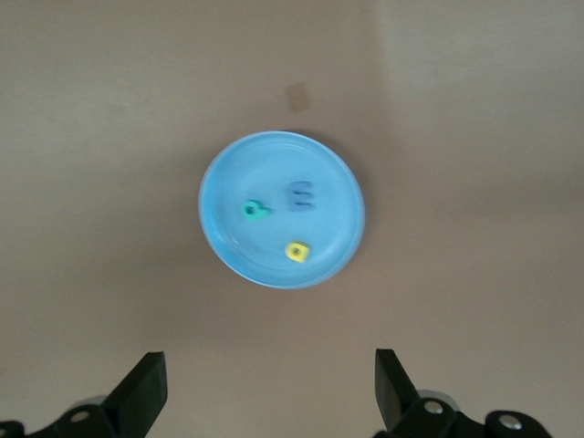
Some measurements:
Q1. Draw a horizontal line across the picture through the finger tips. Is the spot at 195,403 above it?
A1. No.

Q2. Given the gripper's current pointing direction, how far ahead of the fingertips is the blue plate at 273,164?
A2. Approximately 10.6 inches.

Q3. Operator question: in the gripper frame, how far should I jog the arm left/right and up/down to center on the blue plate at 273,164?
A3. 0.6 inches to the left; 4.3 inches up.

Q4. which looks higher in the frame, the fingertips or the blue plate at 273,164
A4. The blue plate at 273,164.

